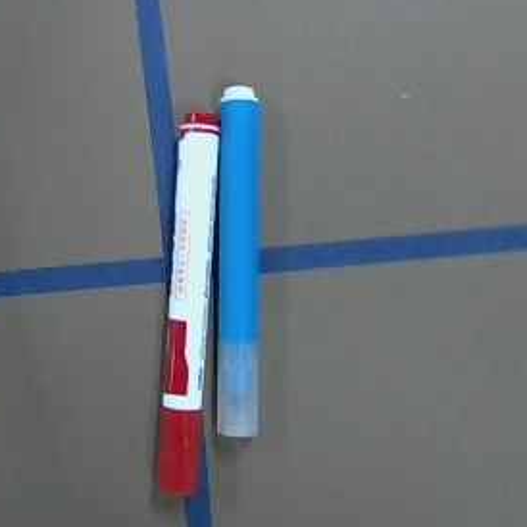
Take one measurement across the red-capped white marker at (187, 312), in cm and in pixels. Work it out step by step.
Actual size: about 14.4 cm
Endpoints: (176, 492), (201, 112)
Size in the image = sqrt((201 - 176)^2 + (492 - 112)^2) = 381 px
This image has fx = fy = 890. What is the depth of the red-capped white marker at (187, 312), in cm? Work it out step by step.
Distance from the camera = focal length * actual size / size in the image = 890 * 14.4 / 381 = 33.6 cm
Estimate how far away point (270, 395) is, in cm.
34.6
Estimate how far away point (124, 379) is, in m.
0.35
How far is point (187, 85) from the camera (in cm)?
35.9
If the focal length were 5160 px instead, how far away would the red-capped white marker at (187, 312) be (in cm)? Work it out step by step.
Distance from the camera = focal length * actual size / size in the image = 5160 * 14.4 / 381 = 195.0 cm
